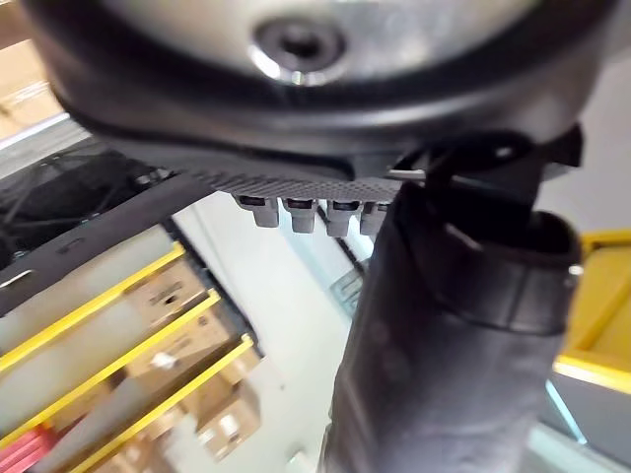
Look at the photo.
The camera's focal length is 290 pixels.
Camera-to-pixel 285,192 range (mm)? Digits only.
86
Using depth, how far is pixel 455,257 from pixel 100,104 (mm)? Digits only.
61
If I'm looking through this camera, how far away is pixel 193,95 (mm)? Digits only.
45
